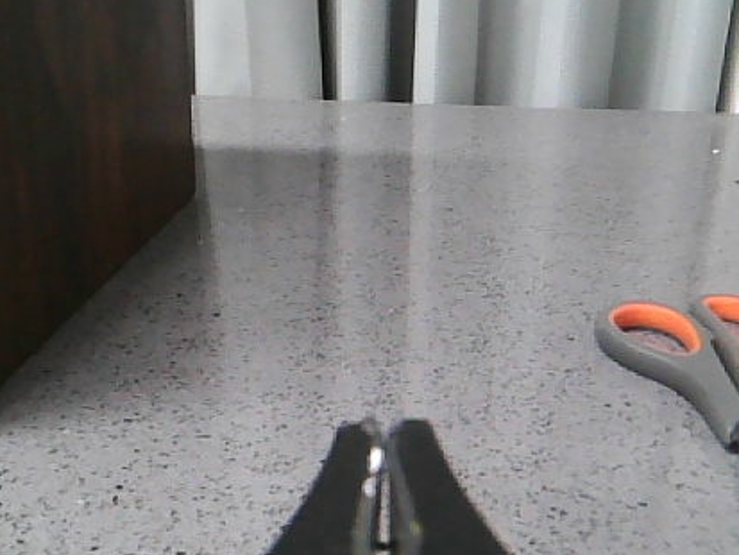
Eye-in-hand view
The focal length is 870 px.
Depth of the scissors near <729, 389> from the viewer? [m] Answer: Estimated at 0.304 m.
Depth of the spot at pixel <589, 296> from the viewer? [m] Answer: Estimated at 0.394 m.
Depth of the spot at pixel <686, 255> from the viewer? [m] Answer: Estimated at 0.439 m.
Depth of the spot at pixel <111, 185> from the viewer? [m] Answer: Estimated at 0.395 m.
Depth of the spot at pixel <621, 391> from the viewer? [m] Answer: Estimated at 0.321 m.
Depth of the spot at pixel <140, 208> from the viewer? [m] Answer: Estimated at 0.431 m.
